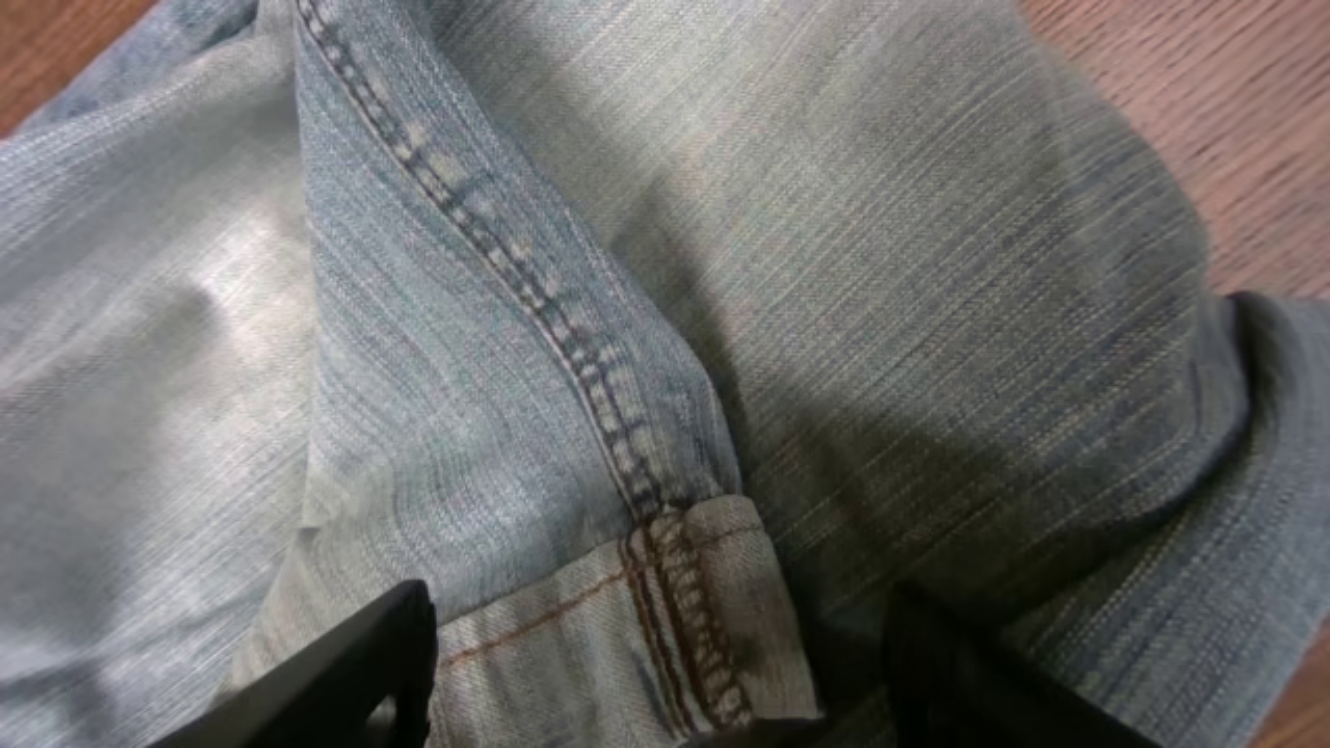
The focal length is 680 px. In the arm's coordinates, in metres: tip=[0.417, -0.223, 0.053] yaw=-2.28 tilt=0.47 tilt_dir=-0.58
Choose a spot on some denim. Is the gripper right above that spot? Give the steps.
Denim: at (653, 318)
Going straight down, the gripper lands at: (661, 603)
Offset right in the image ≈ -0.002 m
Offset up in the image ≈ 0.043 m
Image right, in the arm's axes = (cos(yaw), sin(yaw)) = (cos(-2.28), sin(-2.28)) = (-0.651, -0.759)
Image up, in the arm's axes = (-sin(yaw), cos(yaw)) = (0.759, -0.651)
Move = offset right × image right + offset up × image up = -0.002 × (-0.651, -0.759) + 0.043 × (0.759, -0.651) = (0.034, -0.026) m
Goal = tip + move = (0.417, -0.223) + (0.034, -0.026) = (0.451, -0.249) m
Distance to move = √(0.034² + (-0.026)²) = 0.043 m
Lined up (within 0.02 m)? 0.043 ≥ 0.02, so no
